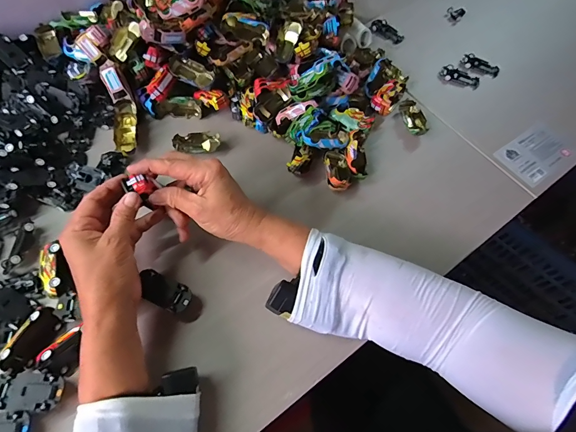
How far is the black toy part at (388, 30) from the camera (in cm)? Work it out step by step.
Edges: (370, 22), (403, 40)
Actual span ≈ 6.7 cm
Apparent span = √((403 − 370)² + (40 − 22)²) = 38 px
Focal length ≈ 350 px
Distance from the camera = focal length × actual span / apparent span = 350 × 6.7 / 38 = 61.7 cm
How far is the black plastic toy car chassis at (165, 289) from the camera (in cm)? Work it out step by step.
Edges: (139, 274), (191, 300)
Actual span ≈ 6.2 cm
Apparent span = √((191 − 139)² + (300 − 274)²) = 58 px
Distance from the camera = focal length × actual span / apparent span = 350 × 6.2 / 58 = 37.4 cm
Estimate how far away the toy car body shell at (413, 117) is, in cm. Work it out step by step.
Edges: (404, 100), (422, 134)
Actual span ≈ 6.0 cm
Apparent span = √((422 − 404)² + (134 − 100)²) = 38 px
Distance from the camera = focal length × actual span / apparent span = 350 × 6.0 / 38 = 55.3 cm
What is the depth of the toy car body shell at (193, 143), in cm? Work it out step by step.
Edges: (171, 143), (221, 143)
Actual span ≈ 6.9 cm
Apparent span = 221 − 171 = 50 px
Distance from the camera = focal length × actual span / apparent span = 350 × 6.9 / 50 = 48.3 cm
